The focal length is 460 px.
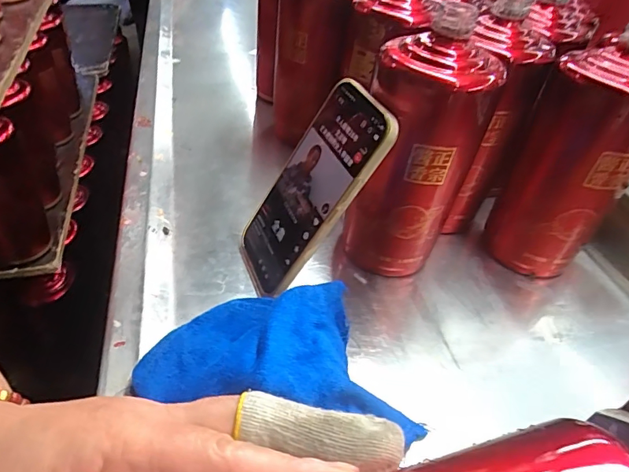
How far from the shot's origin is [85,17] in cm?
116.1

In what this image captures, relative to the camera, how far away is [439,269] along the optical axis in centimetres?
39.9

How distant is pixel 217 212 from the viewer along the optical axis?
42.7cm

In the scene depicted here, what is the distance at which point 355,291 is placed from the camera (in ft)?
1.210

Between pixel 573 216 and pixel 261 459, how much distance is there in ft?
0.993

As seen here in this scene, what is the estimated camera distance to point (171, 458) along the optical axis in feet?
0.503

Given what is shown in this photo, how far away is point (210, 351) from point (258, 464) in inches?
4.69

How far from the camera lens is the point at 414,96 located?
11.46 inches

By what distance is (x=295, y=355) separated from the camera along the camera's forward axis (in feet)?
0.849

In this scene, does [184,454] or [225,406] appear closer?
[184,454]

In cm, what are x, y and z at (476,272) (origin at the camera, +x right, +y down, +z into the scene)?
(13.8, 3.1, 40.1)

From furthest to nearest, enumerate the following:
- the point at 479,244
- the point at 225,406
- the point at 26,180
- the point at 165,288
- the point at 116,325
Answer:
the point at 26,180
the point at 479,244
the point at 165,288
the point at 116,325
the point at 225,406

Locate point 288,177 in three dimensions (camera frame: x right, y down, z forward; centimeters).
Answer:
(-2.0, -4.5, 35.0)

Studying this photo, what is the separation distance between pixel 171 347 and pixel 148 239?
5.45 inches

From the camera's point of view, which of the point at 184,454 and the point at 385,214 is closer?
the point at 184,454

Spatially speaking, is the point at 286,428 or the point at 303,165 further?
the point at 303,165

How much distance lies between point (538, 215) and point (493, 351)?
0.375 feet

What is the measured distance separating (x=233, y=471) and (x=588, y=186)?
30.6 centimetres

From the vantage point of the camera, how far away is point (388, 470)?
16.7 cm

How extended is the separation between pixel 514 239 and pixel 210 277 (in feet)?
0.828

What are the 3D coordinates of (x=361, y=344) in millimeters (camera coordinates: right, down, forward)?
(33, 77, 332)

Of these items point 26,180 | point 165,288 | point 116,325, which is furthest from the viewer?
point 26,180

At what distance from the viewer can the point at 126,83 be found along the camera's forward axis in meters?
1.157
